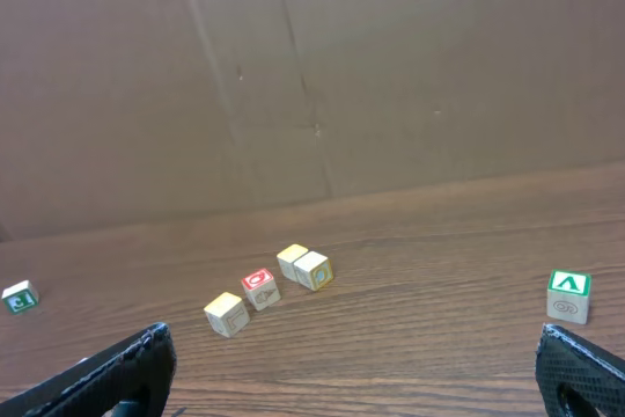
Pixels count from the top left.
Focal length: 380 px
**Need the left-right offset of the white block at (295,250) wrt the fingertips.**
left by 7.2 centimetres

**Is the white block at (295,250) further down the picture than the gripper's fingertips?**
no

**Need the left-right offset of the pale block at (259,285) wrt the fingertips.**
left by 10.4 centimetres

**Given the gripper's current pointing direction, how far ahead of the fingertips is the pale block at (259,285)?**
26.5 centimetres

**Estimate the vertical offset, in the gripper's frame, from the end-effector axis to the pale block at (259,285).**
down by 17.7 centimetres

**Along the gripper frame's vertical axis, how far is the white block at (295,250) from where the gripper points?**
down by 16.8 centimetres

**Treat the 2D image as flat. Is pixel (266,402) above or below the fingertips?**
below

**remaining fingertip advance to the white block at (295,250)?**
32.3 centimetres

